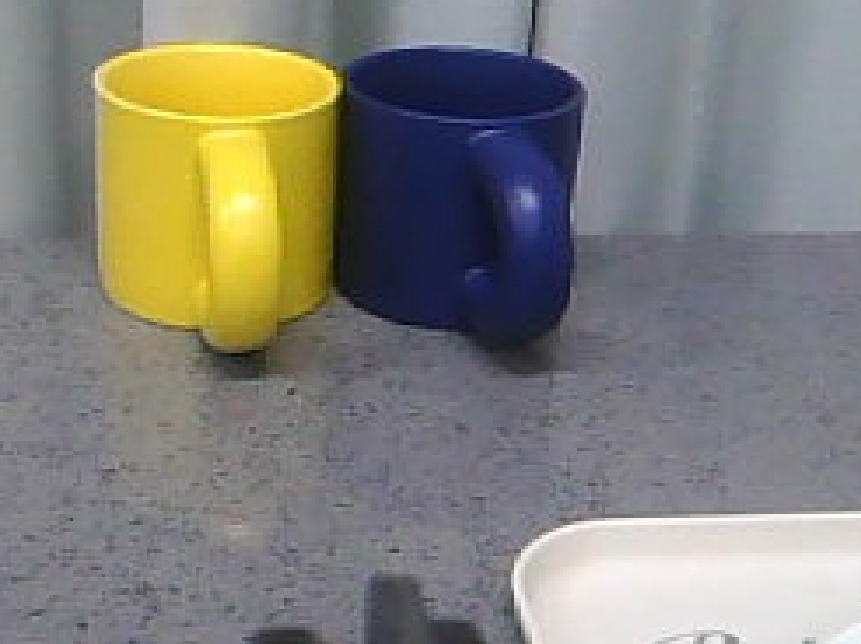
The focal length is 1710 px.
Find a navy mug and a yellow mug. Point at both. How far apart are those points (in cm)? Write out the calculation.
Navy mug: pixel (460, 138), depth ~ 58.0 cm
Yellow mug: pixel (218, 131), depth ~ 57.5 cm
Gap across the image ~ 8.1 cm
Depth gap = 58.0 - 57.5 = 0.5 cm
Straight-line distance = sqrt(gap across the image**2 + depth gap**2) = sqrt(8.1**2 + 0.5**2) = 8.1 cm
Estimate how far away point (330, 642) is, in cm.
44.7
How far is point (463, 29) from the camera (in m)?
0.661
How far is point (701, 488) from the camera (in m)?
0.525
